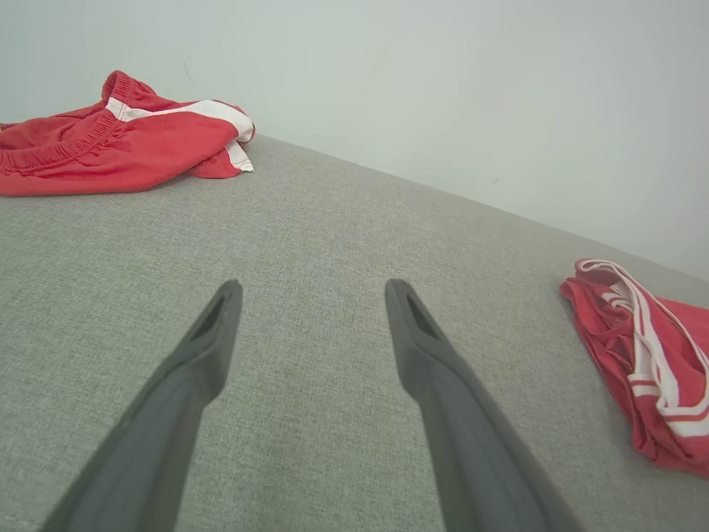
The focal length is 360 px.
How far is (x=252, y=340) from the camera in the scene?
8.12 inches

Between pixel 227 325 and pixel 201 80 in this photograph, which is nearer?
pixel 227 325

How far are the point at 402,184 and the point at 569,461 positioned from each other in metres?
0.347

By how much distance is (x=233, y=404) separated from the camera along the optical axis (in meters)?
0.178

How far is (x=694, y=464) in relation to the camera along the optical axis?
0.227 m

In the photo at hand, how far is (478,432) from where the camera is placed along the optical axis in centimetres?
6.6

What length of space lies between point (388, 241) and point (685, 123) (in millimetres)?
633

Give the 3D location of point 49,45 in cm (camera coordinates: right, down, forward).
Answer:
(-54.7, -40.2, 57.6)

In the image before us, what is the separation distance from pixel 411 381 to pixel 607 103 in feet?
2.380

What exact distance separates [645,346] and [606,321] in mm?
43

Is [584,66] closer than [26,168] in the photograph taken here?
No

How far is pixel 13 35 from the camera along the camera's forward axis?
22.26 inches

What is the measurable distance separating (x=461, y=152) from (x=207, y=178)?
1.597ft

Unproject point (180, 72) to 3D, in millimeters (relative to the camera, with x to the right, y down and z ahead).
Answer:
(-304, -342, 602)

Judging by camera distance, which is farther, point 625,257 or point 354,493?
point 625,257

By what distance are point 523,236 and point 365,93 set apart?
361mm

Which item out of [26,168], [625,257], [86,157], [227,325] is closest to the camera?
[227,325]

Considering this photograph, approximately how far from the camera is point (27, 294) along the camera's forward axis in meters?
0.181

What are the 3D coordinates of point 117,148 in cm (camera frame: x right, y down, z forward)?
(-20.6, -10.3, 29.1)

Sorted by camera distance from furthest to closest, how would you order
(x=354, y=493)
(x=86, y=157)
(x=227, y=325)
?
(x=86, y=157), (x=354, y=493), (x=227, y=325)

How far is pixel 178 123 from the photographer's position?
326mm

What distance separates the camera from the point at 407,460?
0.614ft

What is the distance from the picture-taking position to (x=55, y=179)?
0.829 feet
